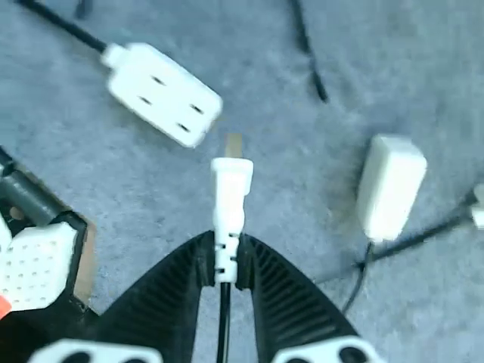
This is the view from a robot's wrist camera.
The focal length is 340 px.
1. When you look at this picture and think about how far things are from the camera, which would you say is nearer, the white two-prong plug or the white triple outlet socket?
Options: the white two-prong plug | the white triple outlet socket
the white two-prong plug
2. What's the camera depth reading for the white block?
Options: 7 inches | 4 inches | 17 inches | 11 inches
7 inches
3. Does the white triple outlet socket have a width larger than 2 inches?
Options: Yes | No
No
